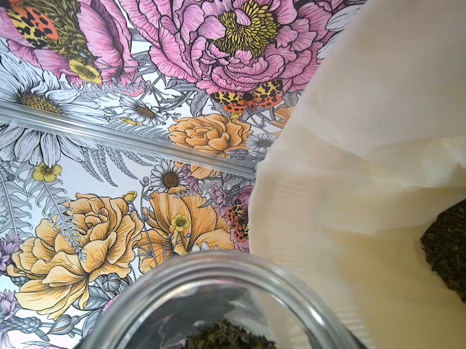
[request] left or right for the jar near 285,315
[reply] Right.
